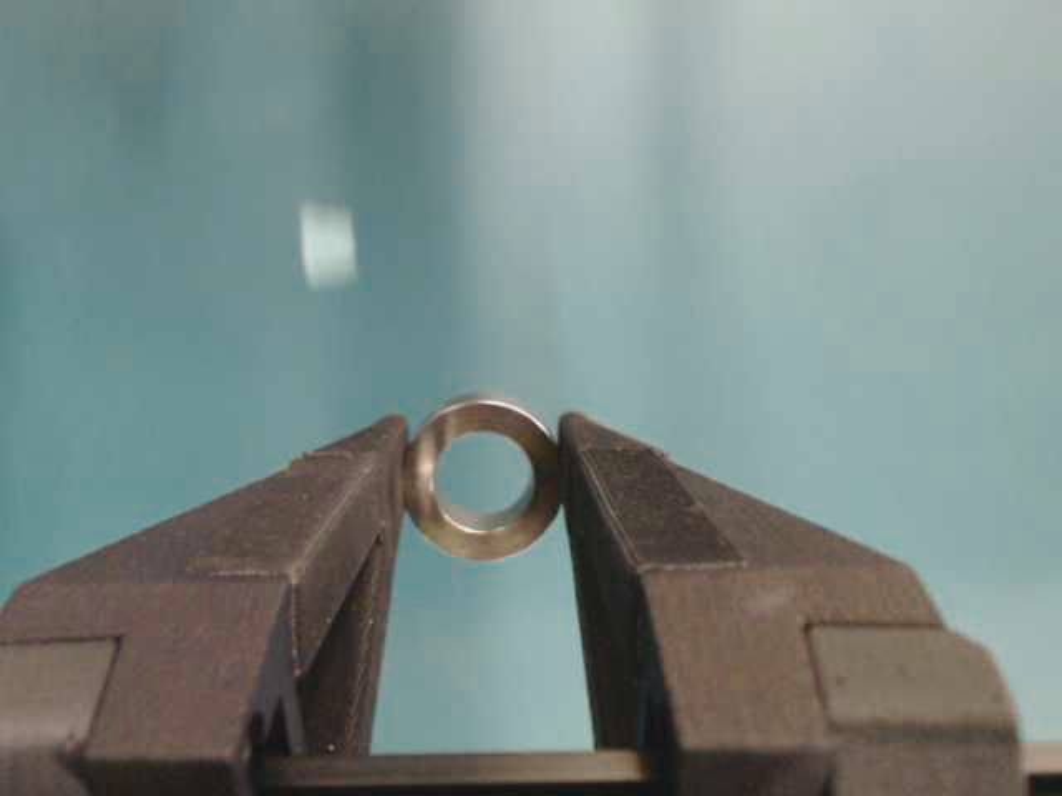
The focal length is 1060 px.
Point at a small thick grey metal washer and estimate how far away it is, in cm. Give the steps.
Pixel: (470, 534)
Opposite edges: (481, 395), (481, 559)
Span in the image = 559 − 395 = 164 px
Actual span ≈ 2.5 cm
Distance from the camera = focal length × actual span / span in the image = 1060 × 2.5 / 164 = 16.2 cm
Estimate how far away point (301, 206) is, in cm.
24.8
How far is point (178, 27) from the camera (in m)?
0.25
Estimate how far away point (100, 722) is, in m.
0.07
